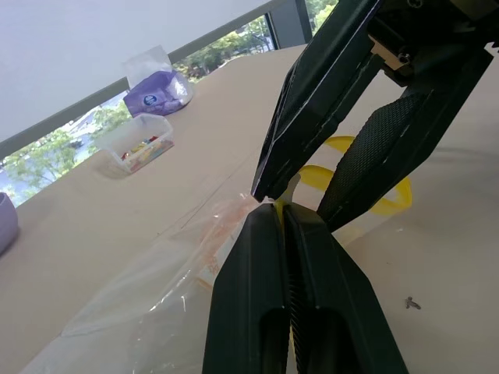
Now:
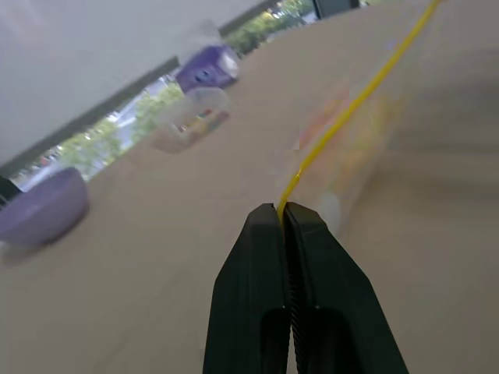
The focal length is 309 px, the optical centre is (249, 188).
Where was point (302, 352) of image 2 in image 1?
on the gripper
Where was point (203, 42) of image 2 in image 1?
[153, 67]
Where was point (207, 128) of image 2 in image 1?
[149, 157]
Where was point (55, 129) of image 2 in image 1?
out of view
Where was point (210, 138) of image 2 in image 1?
[151, 166]
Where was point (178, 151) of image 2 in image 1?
[118, 178]
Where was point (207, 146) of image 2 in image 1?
[147, 176]
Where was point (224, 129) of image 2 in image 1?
[166, 158]
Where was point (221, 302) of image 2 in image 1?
on the gripper
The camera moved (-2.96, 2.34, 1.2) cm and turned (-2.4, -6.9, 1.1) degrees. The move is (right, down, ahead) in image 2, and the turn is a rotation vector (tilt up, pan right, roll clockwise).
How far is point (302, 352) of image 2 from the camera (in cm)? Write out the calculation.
In image 1: it moves with the camera, so can't triangulate
Depth by eye ~ 6.7 cm
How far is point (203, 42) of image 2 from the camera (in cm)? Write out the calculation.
In image 1: (153, 67)
Lens distortion: small
Without the rotation = (153, 67) rotated by (2.4, 6.9, -1.1) degrees = (189, 57)
Parallax in y = 57 - 42 = 15 px
Pixels from centre = 57 - 188 = -131 px
Depth = (focal length * move down - pixels from centre * move ahead) / parallax = (309 * 2.34 - (-131) * 1.2) / 15 = (723.06 - (-157.2)) / 15 = 880.26 / 15 = 58.7 cm
